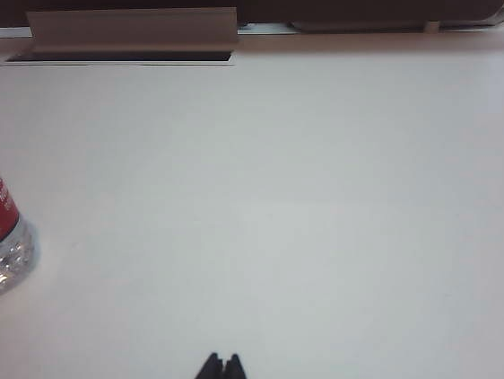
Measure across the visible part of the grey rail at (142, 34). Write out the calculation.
Actual size ~ 36.6 cm
Edge pixels: (31, 35), (237, 34)
Apparent size = sqrt((237 - 31)**2 + (35 - 34)**2) = 206 px
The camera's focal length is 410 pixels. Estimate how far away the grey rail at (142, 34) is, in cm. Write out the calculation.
Distance = focal length * actual size / apparent size = 410 * 36.6 / 206 = 72.8 cm
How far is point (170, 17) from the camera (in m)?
0.677
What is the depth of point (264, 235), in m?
0.303
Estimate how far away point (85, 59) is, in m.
0.656
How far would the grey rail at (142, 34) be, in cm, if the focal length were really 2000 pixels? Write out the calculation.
Distance = focal length * actual size / apparent size = 2000 * 36.6 / 206 = 355.3 cm
